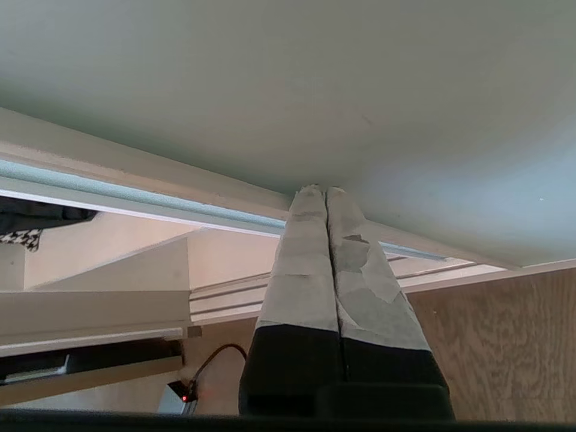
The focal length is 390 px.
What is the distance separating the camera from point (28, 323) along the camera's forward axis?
0.83 metres

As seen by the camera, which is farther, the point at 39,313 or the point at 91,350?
the point at 91,350

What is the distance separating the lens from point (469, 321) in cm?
81.0

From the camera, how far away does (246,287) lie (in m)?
1.07

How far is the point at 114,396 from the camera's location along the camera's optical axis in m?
1.45

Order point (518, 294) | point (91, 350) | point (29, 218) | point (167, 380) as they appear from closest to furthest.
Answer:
1. point (29, 218)
2. point (518, 294)
3. point (91, 350)
4. point (167, 380)

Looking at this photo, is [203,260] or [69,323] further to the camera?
[203,260]

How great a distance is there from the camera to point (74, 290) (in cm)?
91.3

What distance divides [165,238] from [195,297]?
2.168ft

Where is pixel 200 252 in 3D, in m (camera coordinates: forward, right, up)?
(1.188, -0.267, -0.113)

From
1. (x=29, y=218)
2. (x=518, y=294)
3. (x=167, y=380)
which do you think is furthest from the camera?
(x=167, y=380)

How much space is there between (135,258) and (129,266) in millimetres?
34

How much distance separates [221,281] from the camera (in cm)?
112.4

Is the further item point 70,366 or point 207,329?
point 207,329

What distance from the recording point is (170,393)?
3.978ft

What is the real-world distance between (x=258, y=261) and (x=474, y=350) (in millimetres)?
557

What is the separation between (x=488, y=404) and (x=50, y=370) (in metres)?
1.05

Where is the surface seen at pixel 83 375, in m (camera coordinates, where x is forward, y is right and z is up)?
(0.994, -0.532, -0.416)

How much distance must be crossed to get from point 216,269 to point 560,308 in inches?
32.94

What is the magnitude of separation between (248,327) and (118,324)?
353 millimetres

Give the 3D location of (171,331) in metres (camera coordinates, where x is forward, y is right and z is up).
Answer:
(1.159, -0.351, -0.347)

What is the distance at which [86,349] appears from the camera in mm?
1071

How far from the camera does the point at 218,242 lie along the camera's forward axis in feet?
3.78
